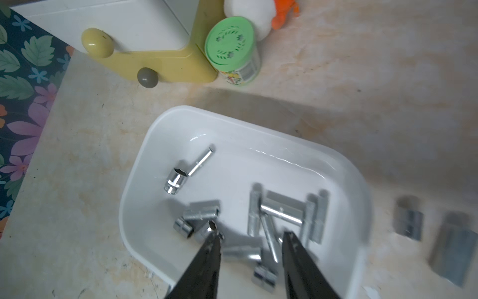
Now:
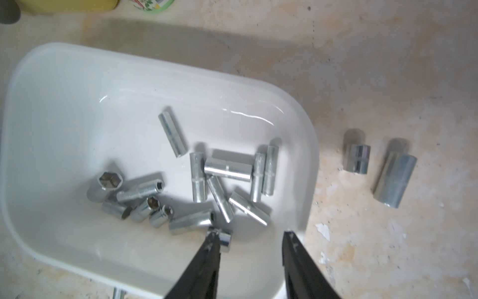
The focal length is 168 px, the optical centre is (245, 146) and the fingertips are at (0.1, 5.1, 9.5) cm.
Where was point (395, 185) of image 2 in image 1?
[456, 260]
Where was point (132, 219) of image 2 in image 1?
[196, 240]
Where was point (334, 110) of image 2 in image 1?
[383, 174]
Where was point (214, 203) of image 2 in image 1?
[264, 240]
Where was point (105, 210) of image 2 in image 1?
[175, 228]
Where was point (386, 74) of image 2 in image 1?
[436, 149]
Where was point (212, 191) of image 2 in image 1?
[264, 228]
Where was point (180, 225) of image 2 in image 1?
[232, 254]
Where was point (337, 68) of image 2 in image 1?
[386, 138]
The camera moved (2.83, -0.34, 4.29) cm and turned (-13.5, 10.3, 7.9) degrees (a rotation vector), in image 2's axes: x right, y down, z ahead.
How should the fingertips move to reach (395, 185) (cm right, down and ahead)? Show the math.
Match in image 1: (456, 260)
Lens distortion: small
Corrected for the turn = (456, 260) rotated by (13.5, -10.3, -7.9) degrees = (386, 176)
Shift in x = 386 - 395 = -9 px, too small to triangulate
Depth by eye ≈ 15.0 cm
Right of the camera ≈ 13.4 cm
Down from the camera ≈ 3.3 cm
From the fingertips = (right, down, depth) - fingertips = (13.4, 3.3, 15.0) - (0.1, 5.1, 9.5) = (13.3, -1.8, 5.5) cm
Between the fingers? no
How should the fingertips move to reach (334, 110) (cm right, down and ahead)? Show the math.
Match in image 1: (383, 174)
Lens distortion: small
Corrected for the turn = (383, 174) rotated by (13.5, -10.3, -7.9) degrees = (338, 118)
Shift in y = 118 - 110 = 8 px, too small to triangulate
Depth by eye ≈ 16.8 cm
Right of the camera ≈ 8.9 cm
Down from the camera ≈ -3.3 cm
From the fingertips = (right, down, depth) - fingertips = (8.9, -3.3, 16.8) - (0.1, 5.1, 9.5) = (8.8, -8.4, 7.3) cm
Between the fingers? no
